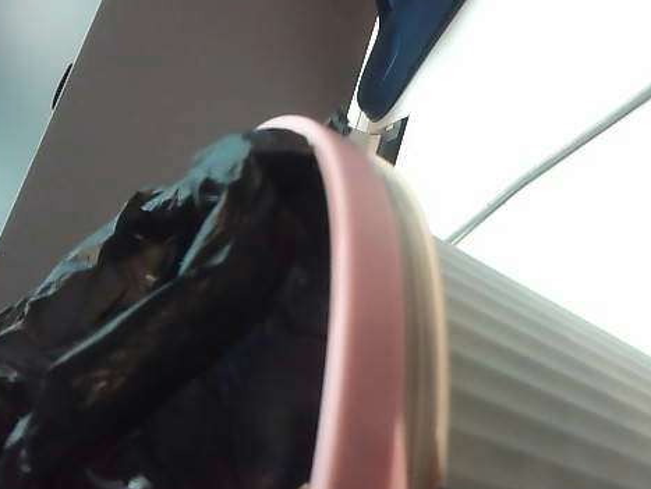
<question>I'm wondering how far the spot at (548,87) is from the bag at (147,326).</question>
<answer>495 millimetres.</answer>
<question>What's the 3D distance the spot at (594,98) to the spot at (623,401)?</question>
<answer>354 millimetres.</answer>
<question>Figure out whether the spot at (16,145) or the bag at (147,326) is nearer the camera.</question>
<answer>The bag at (147,326).</answer>
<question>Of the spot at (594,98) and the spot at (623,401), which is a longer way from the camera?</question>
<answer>The spot at (594,98).</answer>
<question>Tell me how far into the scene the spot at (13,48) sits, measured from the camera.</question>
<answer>5114 millimetres.</answer>
